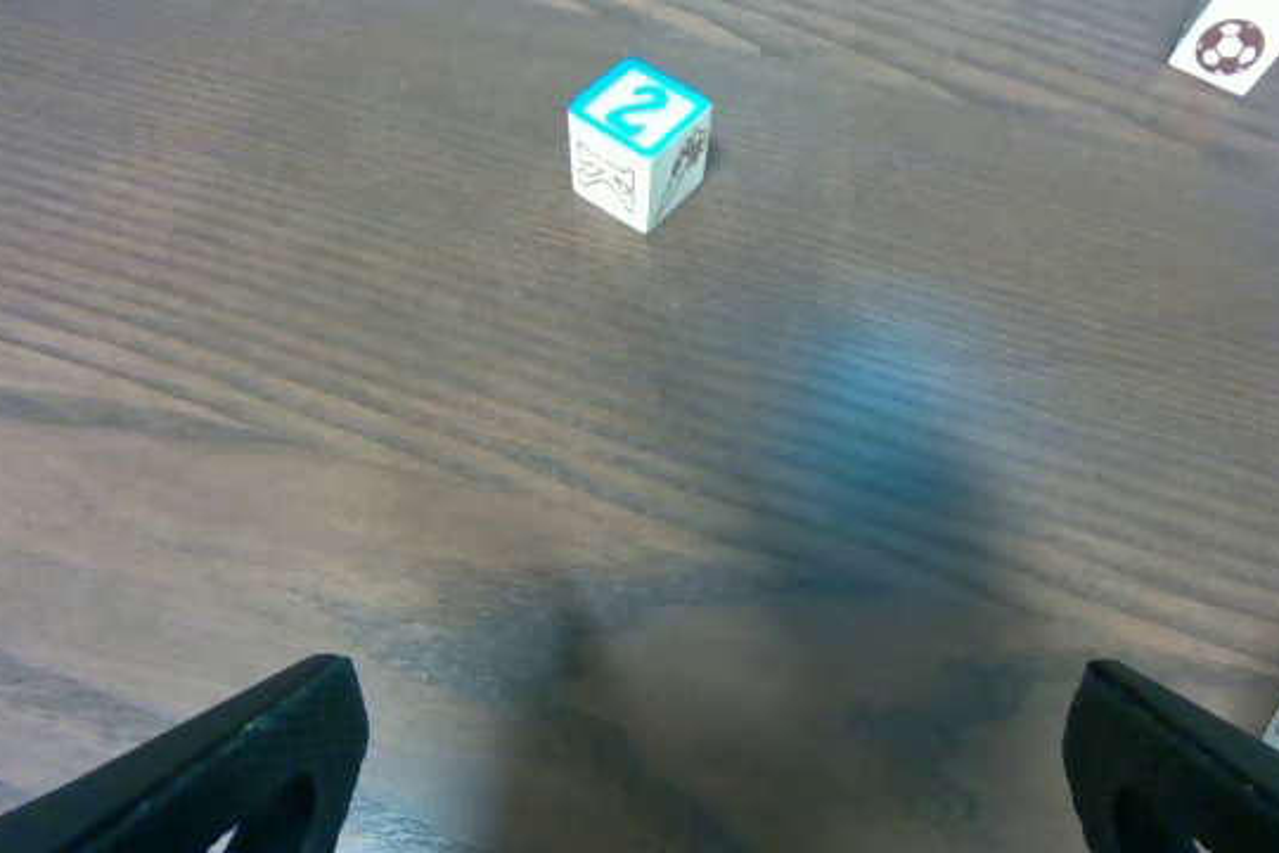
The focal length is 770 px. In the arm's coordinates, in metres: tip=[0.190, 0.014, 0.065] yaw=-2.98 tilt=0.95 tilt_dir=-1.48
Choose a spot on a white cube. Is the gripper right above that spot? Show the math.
White cube: pixel (638, 119)
Where the gripper would land: (664, 757)
Error right in the image: about -0.015 m
Error up in the image: about 0.154 m
Image right, in the arm's axes = (cos(yaw), sin(yaw)) = (cos(-2.98), sin(-2.98)) = (-0.987, -0.161)
Image up, in the arm's axes = (-sin(yaw), cos(yaw)) = (0.161, -0.987)
Move = error right * image right + error up * image up = -0.015 * (-0.987, -0.161) + 0.154 * (0.161, -0.987) = (0.040, -0.150) m
Goal = tip + move = (0.190, 0.014) + (0.040, -0.150) = (0.230, -0.136) m
Distance to move = sqrt(0.040^2 + (-0.150)^2) = 0.155 m
Lined up (within 0.02 m)? 0.155 >= 0.02, so no
